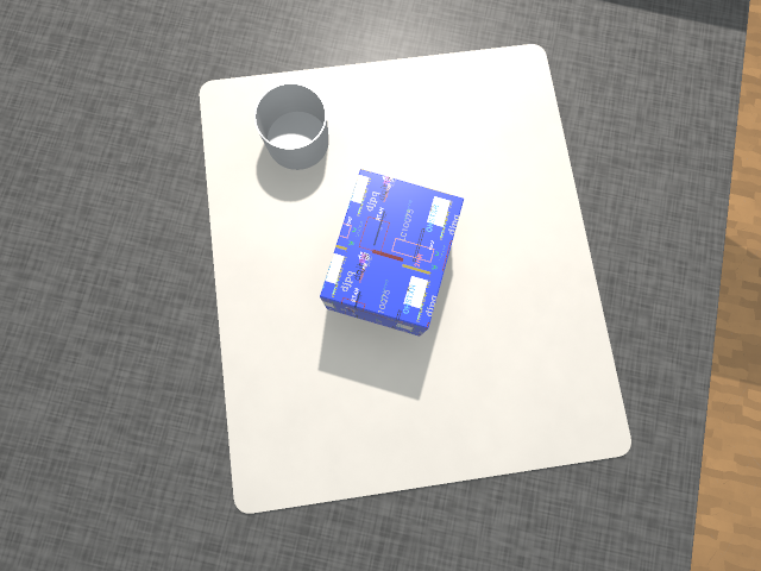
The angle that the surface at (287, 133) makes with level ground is 0°.
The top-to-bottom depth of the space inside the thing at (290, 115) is 4.1 centimetres.
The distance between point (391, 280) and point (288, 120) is 19.3 centimetres.
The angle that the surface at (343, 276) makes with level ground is 0°.
